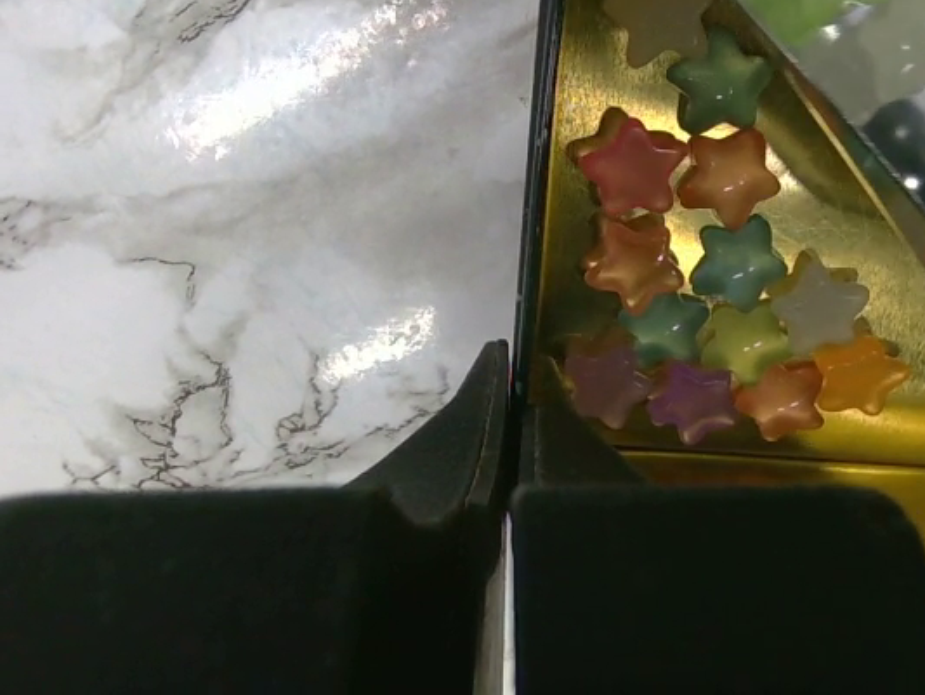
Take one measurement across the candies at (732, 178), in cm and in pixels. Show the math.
Actual size ≈ 2.1 cm
Edges: (676, 187), (772, 173)
Apparent size = √((772 - 676)² + (187 - 173)²) = 97 px
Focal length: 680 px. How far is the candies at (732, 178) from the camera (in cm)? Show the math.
Distance = focal length × actual size / apparent size = 680 × 2.1 / 97 = 14.7 cm
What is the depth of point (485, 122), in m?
0.151
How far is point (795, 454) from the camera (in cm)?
17.3
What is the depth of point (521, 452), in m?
0.092
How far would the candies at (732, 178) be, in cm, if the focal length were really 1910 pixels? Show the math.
Distance = focal length × actual size / apparent size = 1910 × 2.1 / 97 = 41.4 cm
